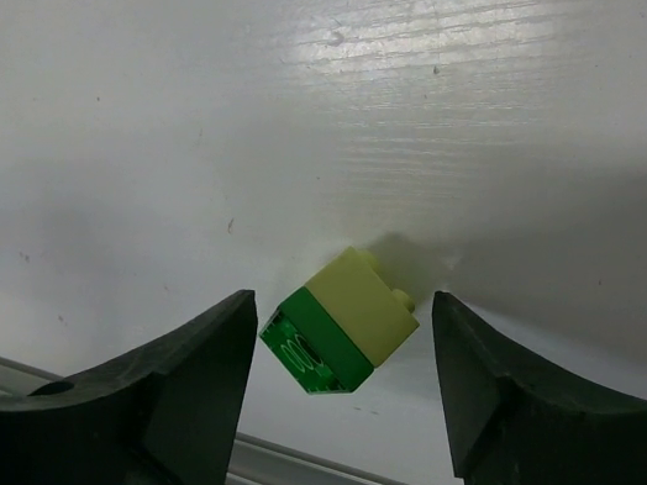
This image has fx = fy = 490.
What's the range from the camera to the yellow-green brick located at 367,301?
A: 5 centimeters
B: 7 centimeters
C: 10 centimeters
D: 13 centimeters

D

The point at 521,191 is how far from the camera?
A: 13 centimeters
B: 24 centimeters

A

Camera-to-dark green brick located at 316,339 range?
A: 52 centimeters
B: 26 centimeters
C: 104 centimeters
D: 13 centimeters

D

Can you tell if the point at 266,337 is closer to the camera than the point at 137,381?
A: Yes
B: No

B

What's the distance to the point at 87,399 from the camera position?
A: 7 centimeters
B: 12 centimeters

A

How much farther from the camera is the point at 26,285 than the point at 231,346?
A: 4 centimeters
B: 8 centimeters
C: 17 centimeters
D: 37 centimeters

C

